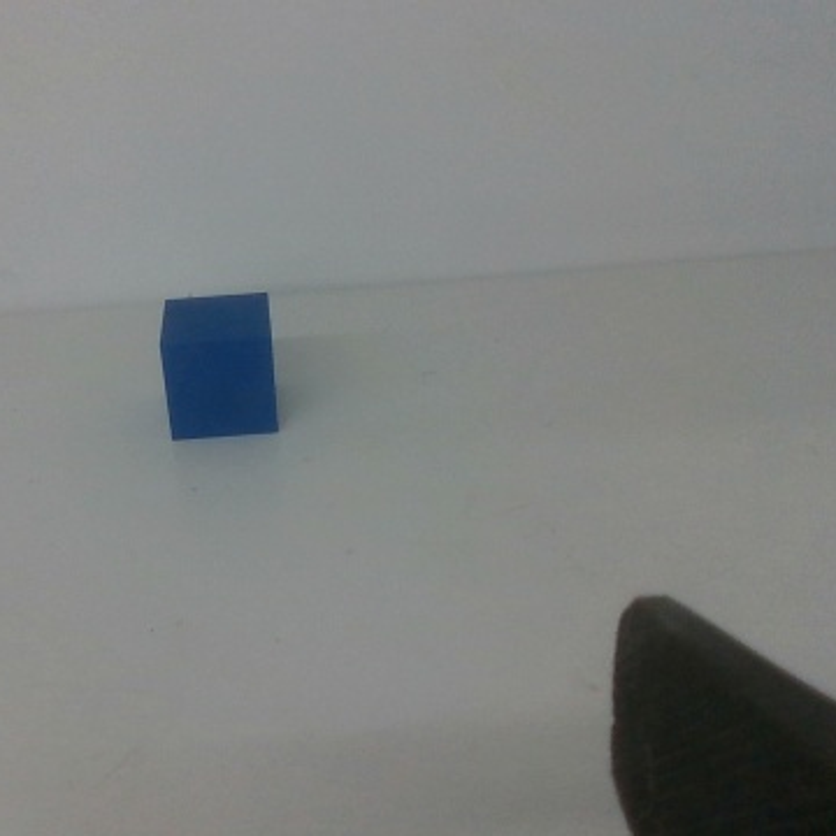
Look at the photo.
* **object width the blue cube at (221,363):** 1.9 inches.
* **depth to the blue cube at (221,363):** 18.6 inches.
